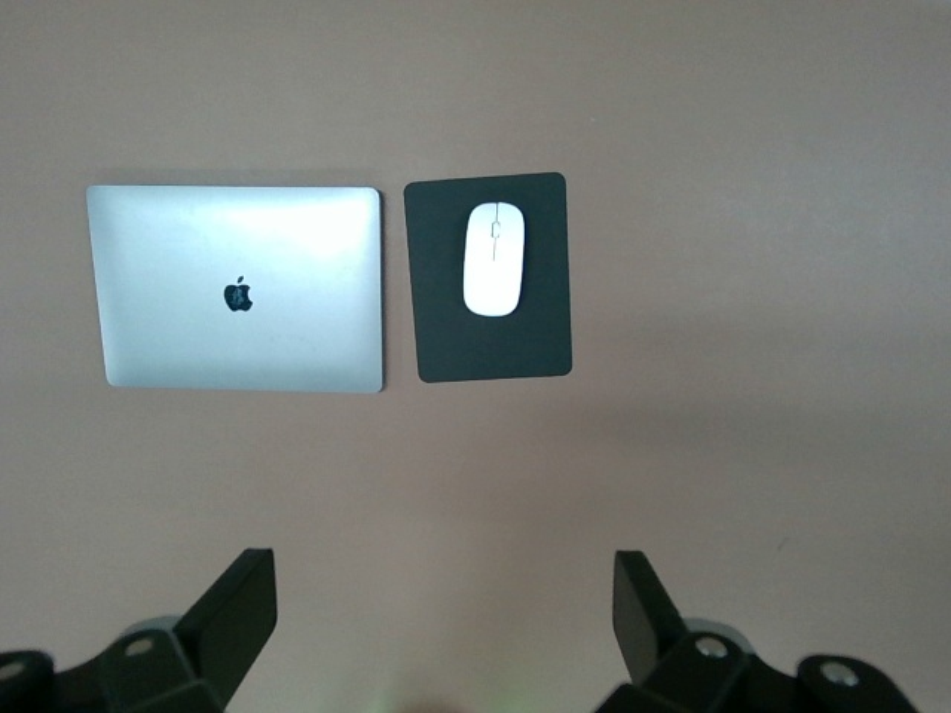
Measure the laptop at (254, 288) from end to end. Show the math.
Actual span ≈ 30.5 cm
Edges: (97, 288), (381, 288)
Span in pixels = 381 − 97 = 284 px
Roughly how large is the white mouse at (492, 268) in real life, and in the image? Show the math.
Actual span ≈ 11.3 cm
Edges: (490, 316), (497, 203)
Span in pixels = √((497 − 490)² + (316 − 203)²) = 113 px
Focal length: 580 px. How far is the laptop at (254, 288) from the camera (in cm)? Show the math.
Depth = focal length × actual span ÷ span in pixels = 580 × 30.5 ÷ 284 = 62.3 cm
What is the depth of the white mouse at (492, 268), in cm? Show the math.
Depth = focal length × actual span ÷ span in pixels = 580 × 11.3 ÷ 113 = 58.0 cm
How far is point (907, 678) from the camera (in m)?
0.67
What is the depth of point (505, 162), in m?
0.58
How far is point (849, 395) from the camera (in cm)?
61.2
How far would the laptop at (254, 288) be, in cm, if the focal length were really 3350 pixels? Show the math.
Depth = focal length × actual span ÷ span in pixels = 3350 × 30.5 ÷ 284 = 359.8 cm
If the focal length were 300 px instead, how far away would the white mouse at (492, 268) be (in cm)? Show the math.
Depth = focal length × actual span ÷ span in pixels = 300 × 11.3 ÷ 113 = 30.0 cm
